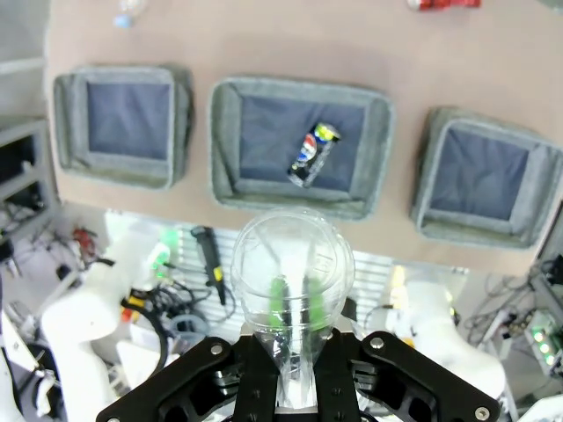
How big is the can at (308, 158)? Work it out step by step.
Actual size ≈ 11.8 cm
Edge pixels: (294, 183), (330, 125)
Apparent size = √((330 − 294)² + (183 − 125)²) = 68 px
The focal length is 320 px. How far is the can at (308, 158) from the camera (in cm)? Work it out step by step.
Depth = focal length × actual size / apparent size = 320 × 11.8 / 68 = 55.5 cm
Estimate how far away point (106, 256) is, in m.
0.734
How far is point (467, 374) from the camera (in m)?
0.509
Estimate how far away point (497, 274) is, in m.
1.590
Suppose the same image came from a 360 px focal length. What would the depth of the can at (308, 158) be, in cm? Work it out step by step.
Depth = focal length × actual size / apparent size = 360 × 11.8 / 68 = 62.5 cm
